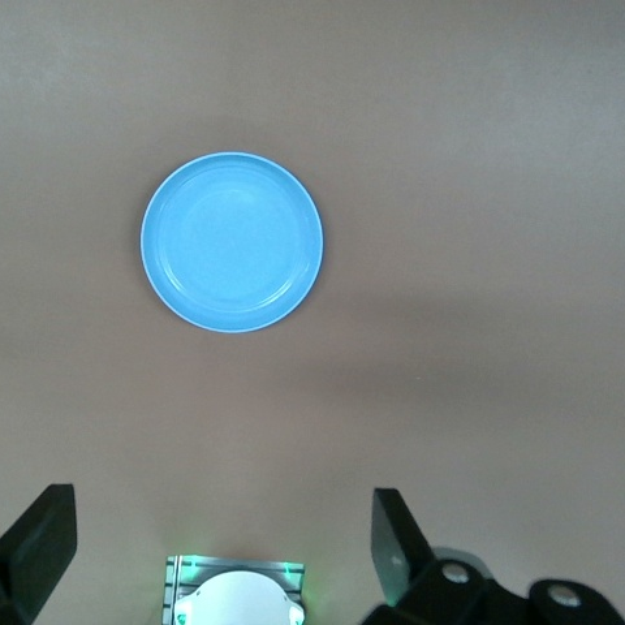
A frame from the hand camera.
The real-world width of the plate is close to 20.0 centimeters.
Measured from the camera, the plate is 56.8 centimeters away.
